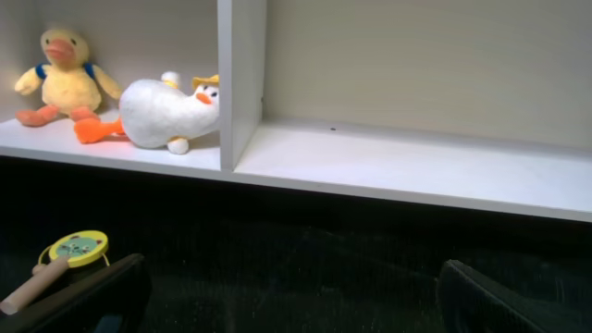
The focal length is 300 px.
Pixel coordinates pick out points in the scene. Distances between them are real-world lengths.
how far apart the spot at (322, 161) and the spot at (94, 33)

about 371 millimeters

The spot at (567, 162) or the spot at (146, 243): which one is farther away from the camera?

the spot at (567, 162)

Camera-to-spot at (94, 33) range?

about 424 millimeters

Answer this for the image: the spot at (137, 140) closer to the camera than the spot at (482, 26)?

yes

